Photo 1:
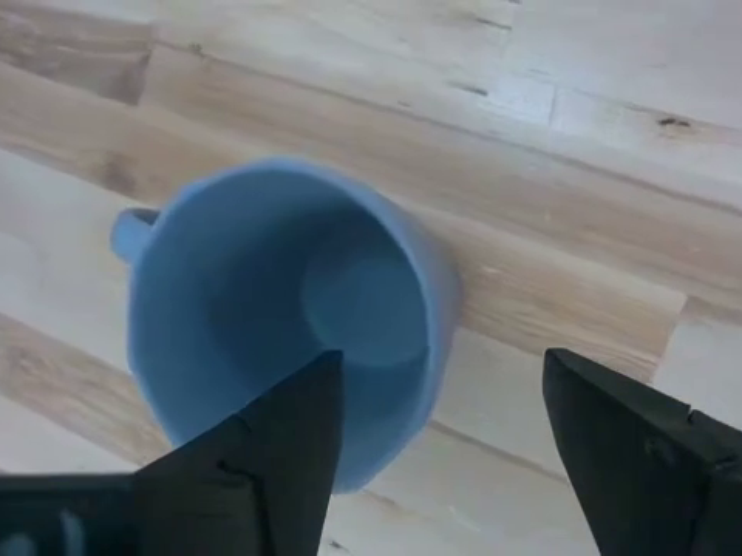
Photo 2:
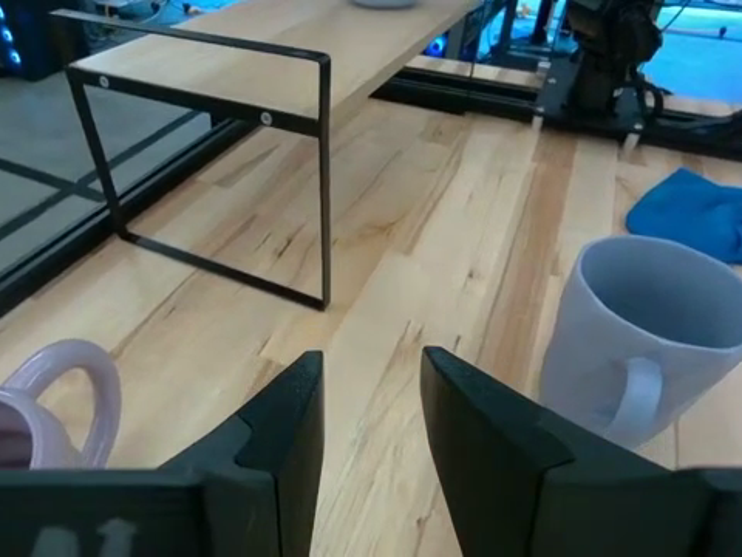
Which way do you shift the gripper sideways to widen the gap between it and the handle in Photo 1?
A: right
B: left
A: right
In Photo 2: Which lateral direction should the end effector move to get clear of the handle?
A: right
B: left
B: left
